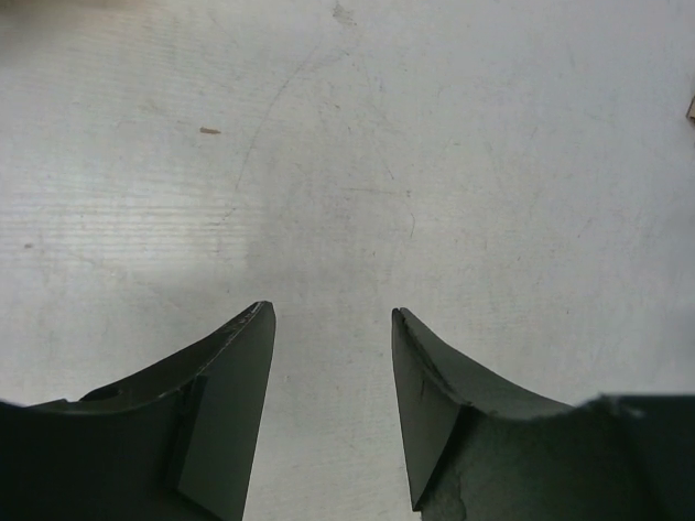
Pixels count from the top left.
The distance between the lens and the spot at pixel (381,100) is 318 mm.
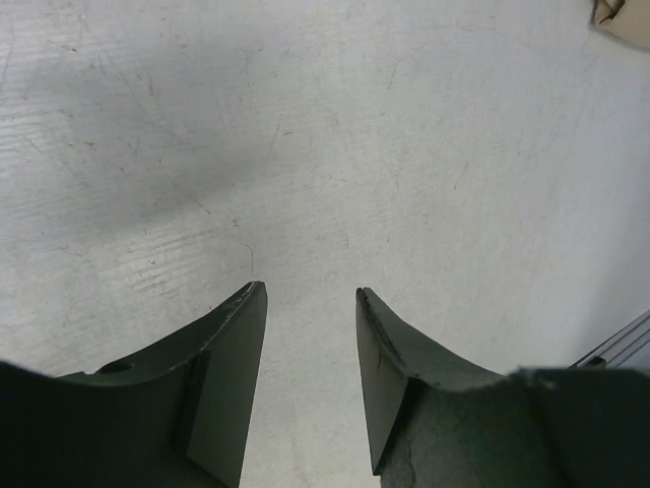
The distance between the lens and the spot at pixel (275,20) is 207 mm.
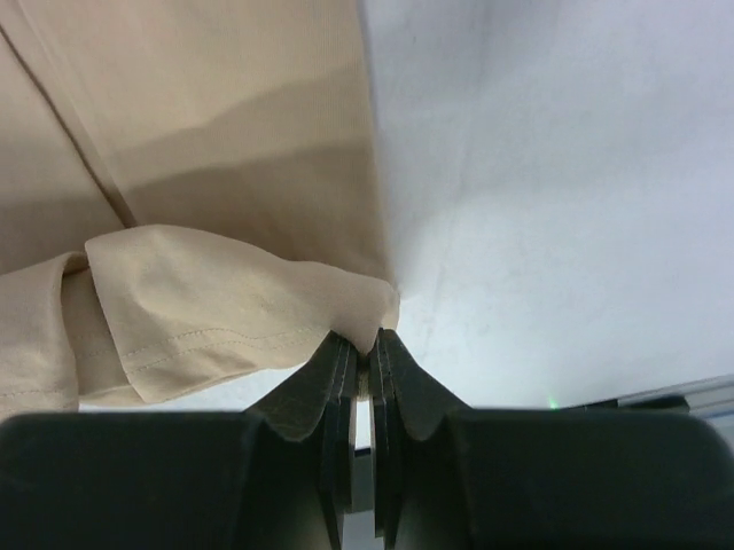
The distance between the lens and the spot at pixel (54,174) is 183 mm.
